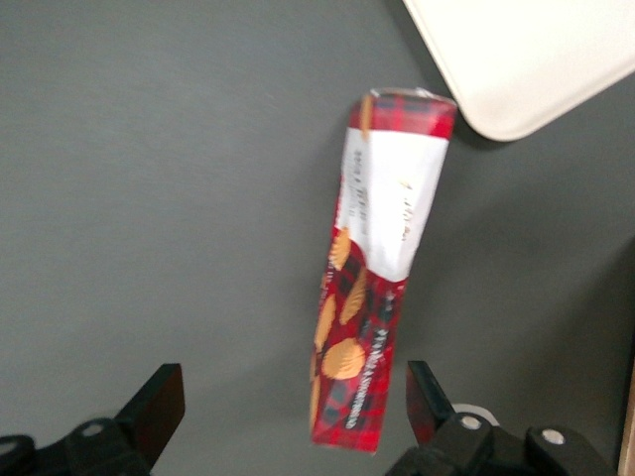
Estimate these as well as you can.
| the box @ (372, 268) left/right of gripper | right |
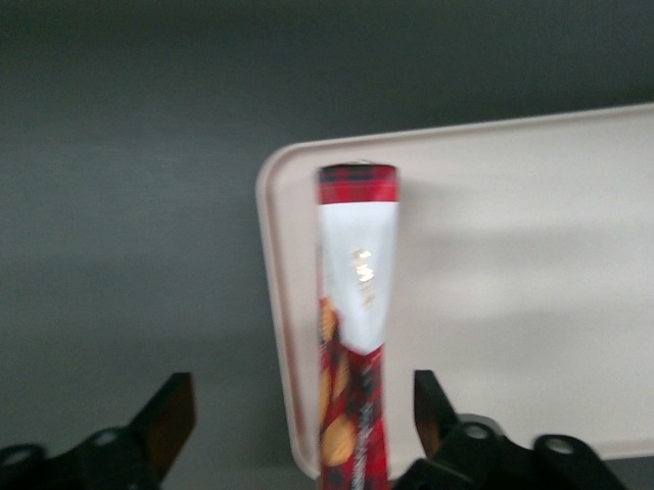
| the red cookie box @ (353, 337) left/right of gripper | right |
